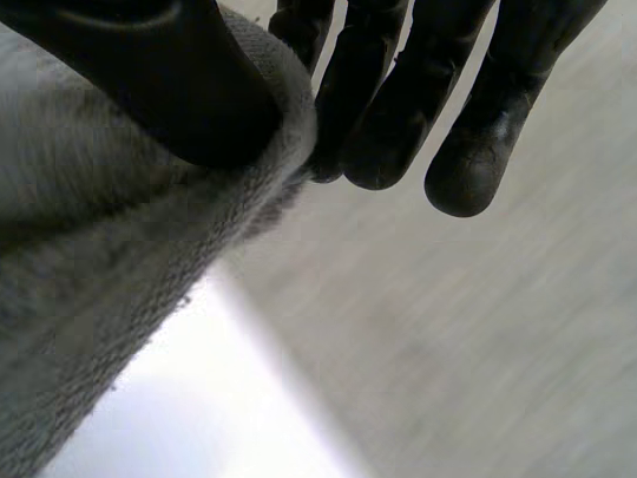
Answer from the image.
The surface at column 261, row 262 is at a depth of 644 millimeters.
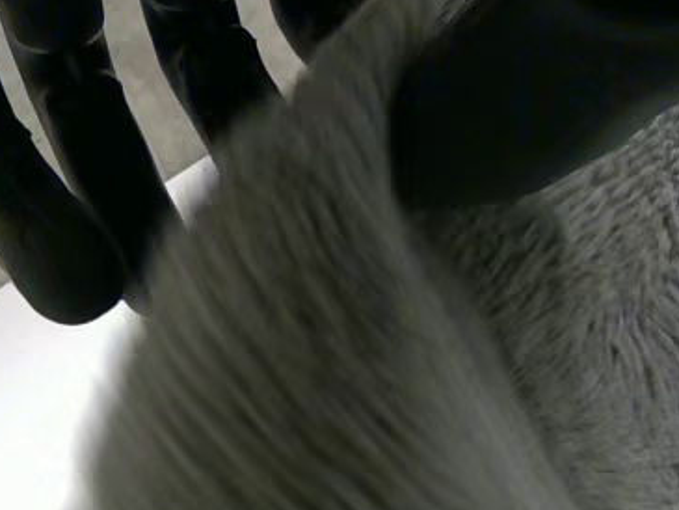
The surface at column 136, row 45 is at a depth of 628 millimeters.
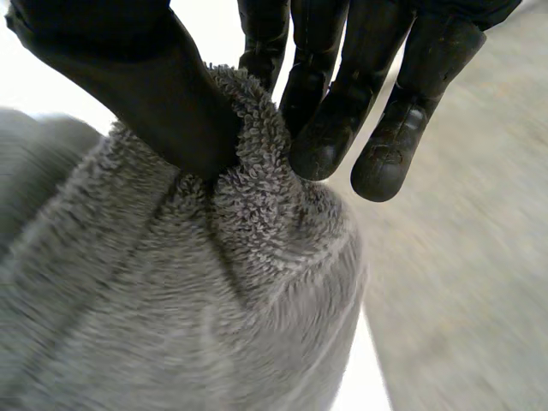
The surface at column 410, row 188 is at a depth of 651 millimeters.
